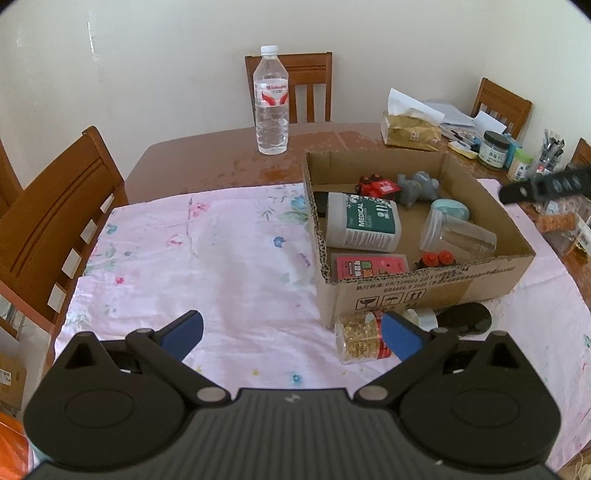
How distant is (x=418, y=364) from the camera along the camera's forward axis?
0.230ft

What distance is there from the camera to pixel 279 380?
8.97 inches

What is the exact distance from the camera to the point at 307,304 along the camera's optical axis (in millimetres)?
285

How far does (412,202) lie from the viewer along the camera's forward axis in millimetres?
362

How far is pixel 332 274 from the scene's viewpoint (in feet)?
0.938

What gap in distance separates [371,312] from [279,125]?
0.400 meters

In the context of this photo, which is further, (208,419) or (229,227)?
(229,227)

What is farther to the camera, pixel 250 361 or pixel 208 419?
pixel 250 361

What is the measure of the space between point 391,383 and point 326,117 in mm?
1294

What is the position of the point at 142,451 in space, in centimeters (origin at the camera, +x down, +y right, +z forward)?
(3.9, -2.9, 3.6)

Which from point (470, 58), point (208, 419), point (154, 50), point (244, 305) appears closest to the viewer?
point (208, 419)

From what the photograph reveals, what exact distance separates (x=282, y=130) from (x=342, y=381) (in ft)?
1.475

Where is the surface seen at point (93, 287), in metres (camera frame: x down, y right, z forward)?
(0.053, -0.268, 0.297)

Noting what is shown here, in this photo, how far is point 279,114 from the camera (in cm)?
47.2

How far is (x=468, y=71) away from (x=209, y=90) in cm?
139.8

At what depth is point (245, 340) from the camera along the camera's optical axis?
0.255m

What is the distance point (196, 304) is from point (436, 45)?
1.560m

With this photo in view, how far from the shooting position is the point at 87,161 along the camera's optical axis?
425 mm

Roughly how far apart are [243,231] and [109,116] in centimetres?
125.9

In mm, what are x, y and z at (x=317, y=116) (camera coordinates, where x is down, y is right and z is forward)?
(-624, 119, 1194)

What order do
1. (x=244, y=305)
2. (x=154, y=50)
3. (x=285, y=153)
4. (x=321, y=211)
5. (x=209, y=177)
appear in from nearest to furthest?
1. (x=244, y=305)
2. (x=321, y=211)
3. (x=209, y=177)
4. (x=285, y=153)
5. (x=154, y=50)

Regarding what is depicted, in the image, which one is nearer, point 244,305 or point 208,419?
point 208,419

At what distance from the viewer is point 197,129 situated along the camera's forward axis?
1.198 metres
